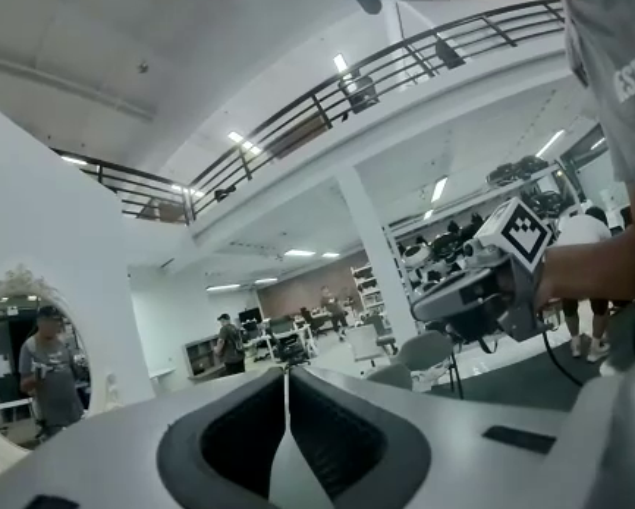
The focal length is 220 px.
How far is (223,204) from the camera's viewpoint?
274.5 cm

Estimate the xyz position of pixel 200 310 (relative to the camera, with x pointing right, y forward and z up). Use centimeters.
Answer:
(-234.2, 399.1, -113.0)

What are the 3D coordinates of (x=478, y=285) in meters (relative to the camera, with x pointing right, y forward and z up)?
(0.192, 0.237, -0.035)

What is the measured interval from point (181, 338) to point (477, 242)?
430.2 cm

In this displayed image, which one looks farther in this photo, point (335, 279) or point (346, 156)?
point (335, 279)

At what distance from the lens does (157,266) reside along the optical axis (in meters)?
3.379

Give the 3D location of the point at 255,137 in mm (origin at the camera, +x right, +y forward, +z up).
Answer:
(-878, 2996, 1760)

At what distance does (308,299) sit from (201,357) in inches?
114.15

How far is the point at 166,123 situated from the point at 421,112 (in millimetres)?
4624

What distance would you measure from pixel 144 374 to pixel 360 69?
3.688 metres

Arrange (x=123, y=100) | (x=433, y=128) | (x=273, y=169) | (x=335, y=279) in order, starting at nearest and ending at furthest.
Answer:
(x=433, y=128) → (x=273, y=169) → (x=123, y=100) → (x=335, y=279)

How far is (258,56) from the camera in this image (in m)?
2.855

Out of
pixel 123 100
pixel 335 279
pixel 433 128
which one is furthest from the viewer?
pixel 335 279

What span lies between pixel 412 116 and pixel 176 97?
4211 millimetres

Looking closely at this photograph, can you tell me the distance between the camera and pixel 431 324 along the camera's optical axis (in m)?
2.007

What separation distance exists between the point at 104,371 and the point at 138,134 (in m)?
5.588

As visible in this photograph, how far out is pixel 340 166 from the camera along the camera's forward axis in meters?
2.228

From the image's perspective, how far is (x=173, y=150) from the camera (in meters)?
3.748

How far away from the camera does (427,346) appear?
4.606 ft

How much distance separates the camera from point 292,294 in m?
5.569

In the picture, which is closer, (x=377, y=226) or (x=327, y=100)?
(x=377, y=226)

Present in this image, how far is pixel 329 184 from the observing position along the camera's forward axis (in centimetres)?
241.3

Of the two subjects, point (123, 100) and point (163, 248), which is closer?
point (163, 248)
